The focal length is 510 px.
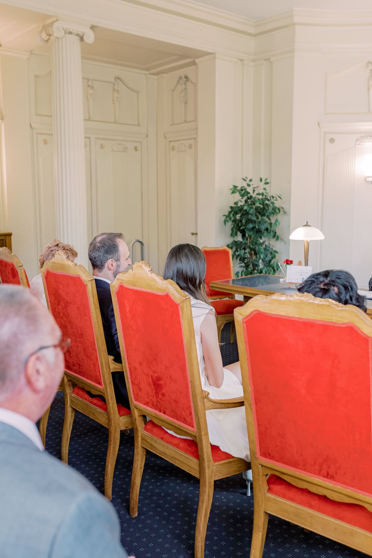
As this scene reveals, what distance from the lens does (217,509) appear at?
2.47 m

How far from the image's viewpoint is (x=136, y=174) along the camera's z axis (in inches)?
316

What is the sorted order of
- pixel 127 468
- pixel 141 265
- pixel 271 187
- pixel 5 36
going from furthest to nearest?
pixel 271 187, pixel 5 36, pixel 127 468, pixel 141 265

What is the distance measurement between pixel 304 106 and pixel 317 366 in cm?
582

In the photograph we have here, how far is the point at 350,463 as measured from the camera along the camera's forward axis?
5.24ft

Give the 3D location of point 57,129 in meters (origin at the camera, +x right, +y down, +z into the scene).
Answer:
(-1.38, -1.61, 5.51)

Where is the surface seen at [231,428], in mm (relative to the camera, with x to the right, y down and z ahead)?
(191, 630, 2162)

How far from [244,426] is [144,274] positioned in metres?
0.77

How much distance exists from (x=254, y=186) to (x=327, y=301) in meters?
5.89

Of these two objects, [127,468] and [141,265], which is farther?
[127,468]

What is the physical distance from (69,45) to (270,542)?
5024 mm

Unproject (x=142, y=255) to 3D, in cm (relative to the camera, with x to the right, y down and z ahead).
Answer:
(-69, -38, 821)

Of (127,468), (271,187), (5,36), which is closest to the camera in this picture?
(127,468)

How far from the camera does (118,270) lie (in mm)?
3037

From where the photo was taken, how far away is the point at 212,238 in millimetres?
7129

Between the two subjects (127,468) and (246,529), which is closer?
(246,529)

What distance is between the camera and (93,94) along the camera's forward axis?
7.33 metres

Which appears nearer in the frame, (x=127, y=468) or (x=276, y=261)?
(x=127, y=468)

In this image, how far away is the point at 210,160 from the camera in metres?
7.06

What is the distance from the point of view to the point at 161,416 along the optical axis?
225 centimetres

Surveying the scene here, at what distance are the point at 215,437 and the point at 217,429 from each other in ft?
0.12

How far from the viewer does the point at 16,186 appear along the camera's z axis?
673 centimetres

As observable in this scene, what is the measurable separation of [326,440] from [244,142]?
242 inches
